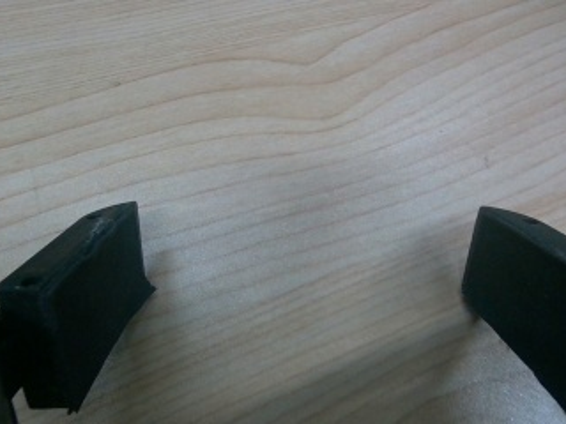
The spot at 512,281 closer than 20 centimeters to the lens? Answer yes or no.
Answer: Yes.
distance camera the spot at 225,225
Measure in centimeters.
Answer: 11
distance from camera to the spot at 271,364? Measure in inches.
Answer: 4
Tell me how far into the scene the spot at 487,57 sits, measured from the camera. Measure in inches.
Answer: 6
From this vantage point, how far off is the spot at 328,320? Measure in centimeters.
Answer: 10
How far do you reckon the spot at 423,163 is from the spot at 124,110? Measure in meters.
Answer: 0.10
